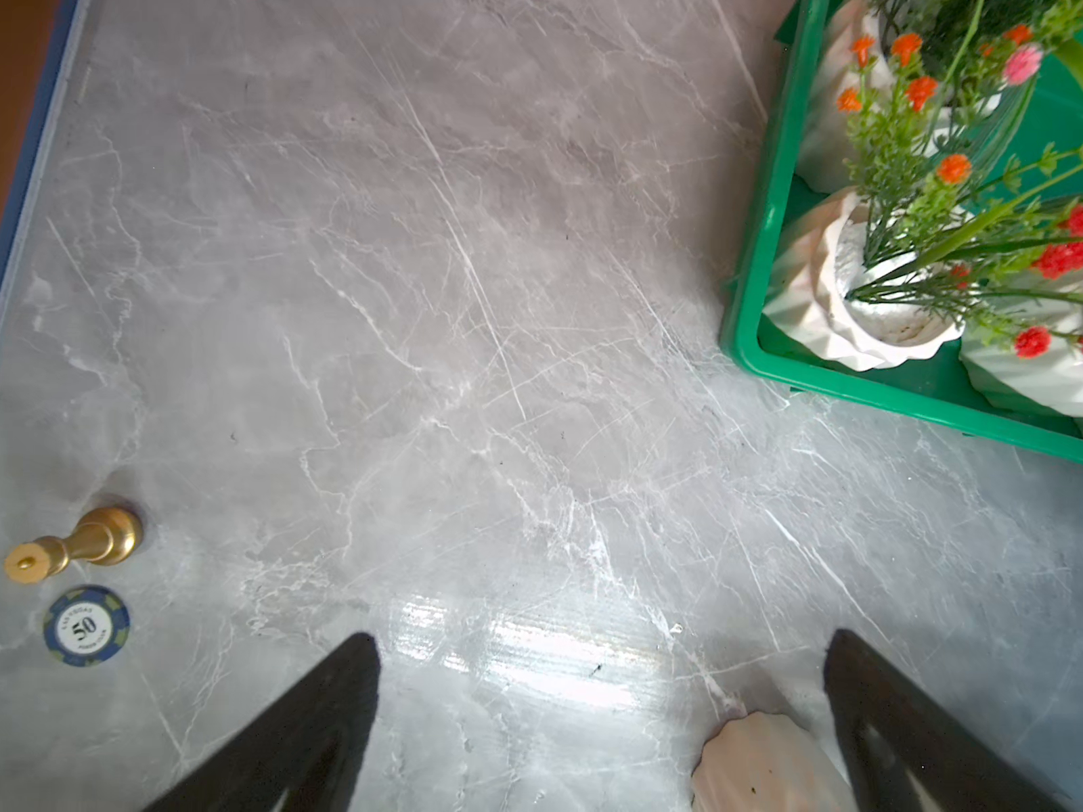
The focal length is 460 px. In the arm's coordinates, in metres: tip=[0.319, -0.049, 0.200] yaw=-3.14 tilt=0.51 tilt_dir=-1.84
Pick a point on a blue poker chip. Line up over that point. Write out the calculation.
Blue poker chip: pixel (86, 626)
Where the gripper would land: (562, 493)
Gap right in the picture ~ -0.255 m
Gap up in the picture ~ -0.061 m
Picture right, in the arm's axes = (cos(yaw), sin(yaw)) = (cos(-3.14), sin(-3.14)) = (-1.000, -0.002)
Picture up, in the arm's axes = (-sin(yaw), cos(yaw)) = (0.002, -1.000)
Move = gap right * picture right + gap up * picture up = -0.255 * (-1.000, -0.002) + (-0.061) * (0.002, -1.000) = (0.255, 0.062) m
New position = tip + move = (0.319, -0.049) + (0.255, 0.062) = (0.574, 0.013) m
Distance to move = sqrt(0.255**2 + 0.062**2) = 0.262 m
Lined up before the move (within 0.02 m)? 0.262 >= 0.02, so no
